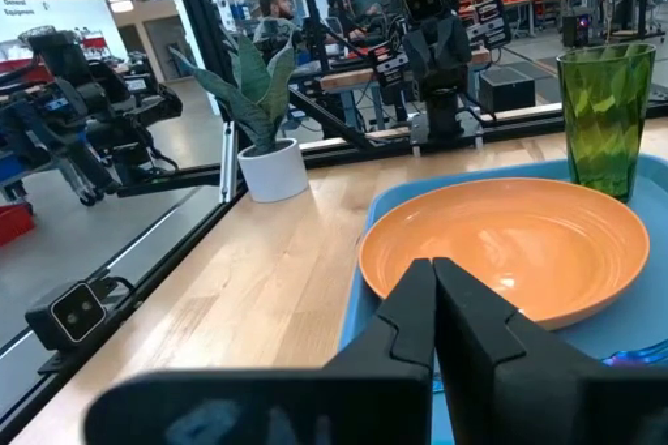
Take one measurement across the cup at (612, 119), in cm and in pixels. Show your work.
Actual size ~ 7.7 cm
Opposite edges: (564, 111), (641, 124)
Size in pixels = sqrt((641 - 564)**2 + (124 - 111)**2) = 78 px
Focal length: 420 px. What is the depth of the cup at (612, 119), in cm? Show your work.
Distance = focal length * actual size / size in pixels = 420 * 7.7 / 78 = 41.5 cm
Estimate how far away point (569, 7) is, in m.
5.000
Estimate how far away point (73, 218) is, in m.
3.434
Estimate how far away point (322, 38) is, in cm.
242.3
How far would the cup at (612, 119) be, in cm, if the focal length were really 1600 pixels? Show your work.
Distance = focal length * actual size / size in pixels = 1600 * 7.7 / 78 = 157.9 cm
